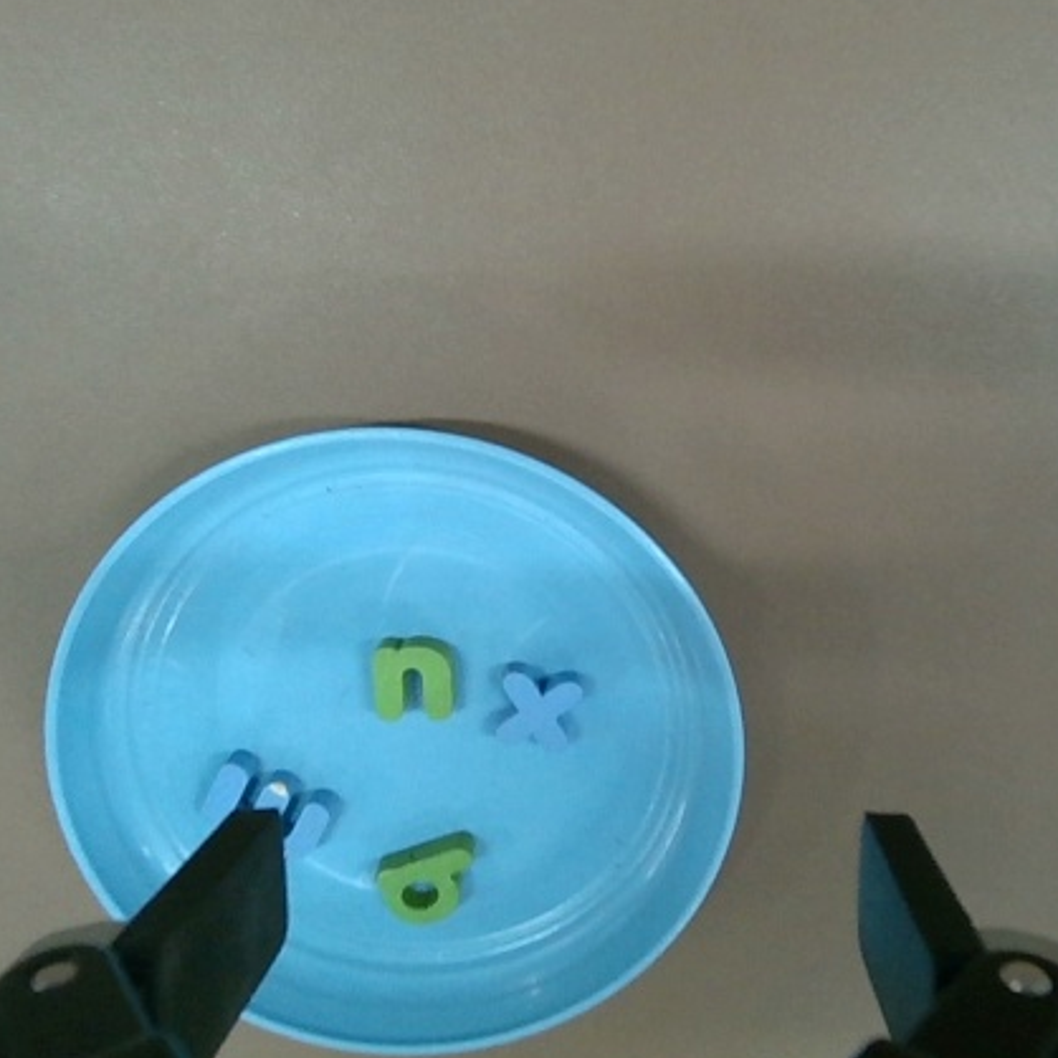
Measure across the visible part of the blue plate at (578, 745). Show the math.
Actual size ≈ 19.7 cm
Edge pixels: (132, 530), (667, 946)
Apparent size = √((667 - 132)² + (946 - 530)²) = 678 px
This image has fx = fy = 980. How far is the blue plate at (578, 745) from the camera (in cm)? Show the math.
Distance = focal length × actual size / apparent size = 980 × 19.7 / 678 = 28.5 cm
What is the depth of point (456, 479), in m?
0.279
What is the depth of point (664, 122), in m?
0.270
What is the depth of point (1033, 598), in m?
0.311
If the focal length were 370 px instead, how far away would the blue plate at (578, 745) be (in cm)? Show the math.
Distance = focal length × actual size / apparent size = 370 × 19.7 / 678 = 10.8 cm
